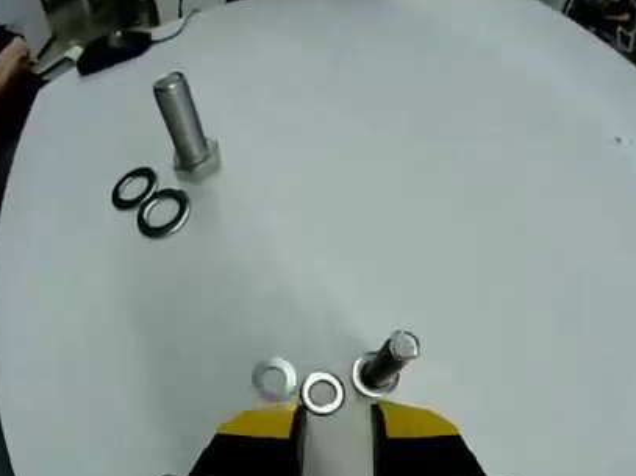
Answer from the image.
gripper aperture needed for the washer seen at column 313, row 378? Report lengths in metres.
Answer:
0.019m
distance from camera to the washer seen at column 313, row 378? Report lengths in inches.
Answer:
The washer seen at column 313, row 378 sits about 5.5in away.
